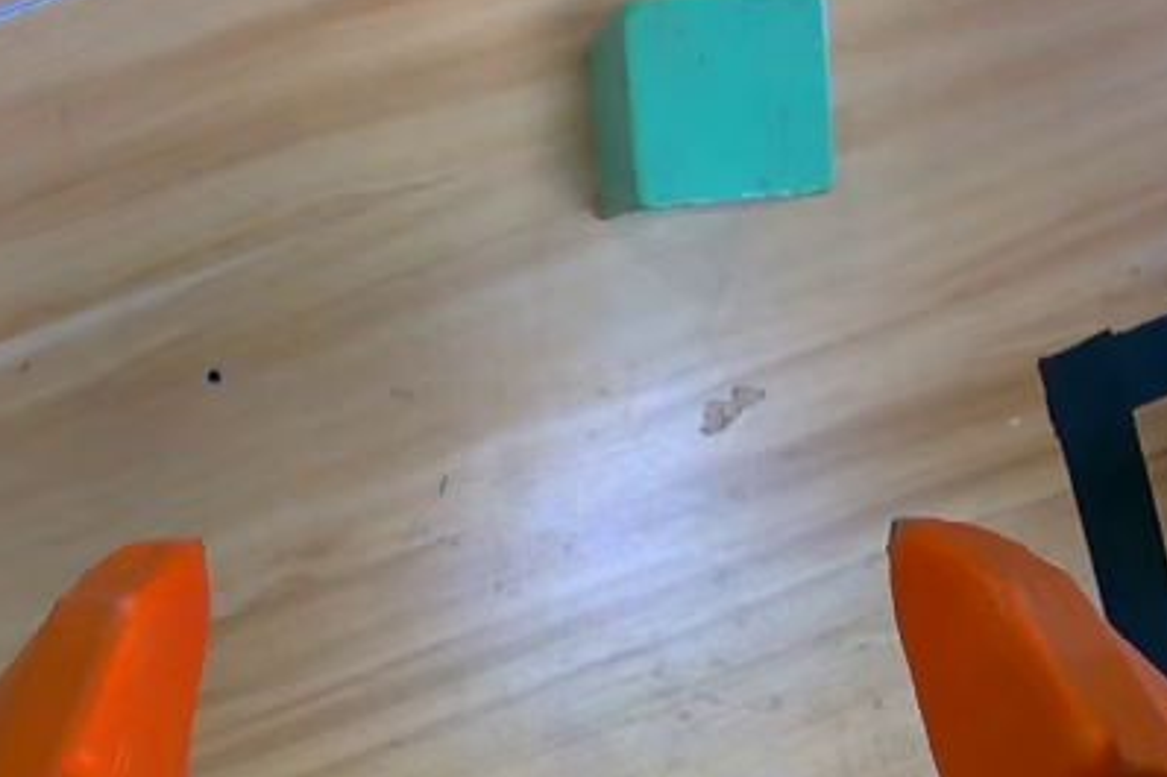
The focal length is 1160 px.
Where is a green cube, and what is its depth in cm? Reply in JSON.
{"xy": [708, 80], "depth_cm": 22.5}
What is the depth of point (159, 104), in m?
0.255
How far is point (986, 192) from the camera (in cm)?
27.4
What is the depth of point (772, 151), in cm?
22.8
